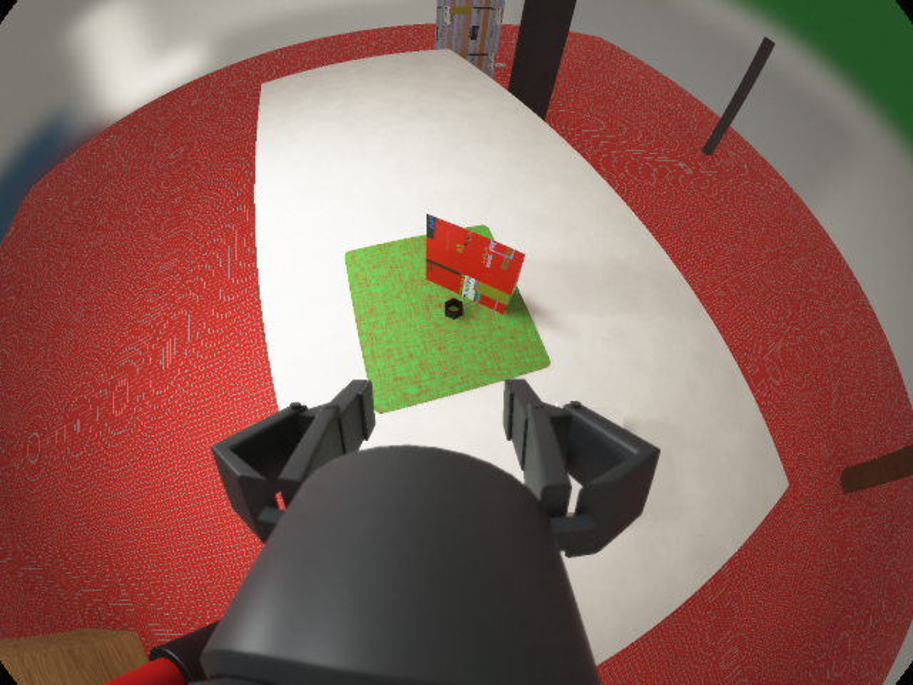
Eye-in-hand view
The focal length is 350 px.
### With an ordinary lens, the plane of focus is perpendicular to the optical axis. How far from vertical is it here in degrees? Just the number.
64

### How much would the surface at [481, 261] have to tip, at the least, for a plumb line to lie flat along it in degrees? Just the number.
0

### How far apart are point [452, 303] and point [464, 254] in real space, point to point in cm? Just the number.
8.7

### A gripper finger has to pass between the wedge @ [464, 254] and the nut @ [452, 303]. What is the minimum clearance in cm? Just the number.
1.8

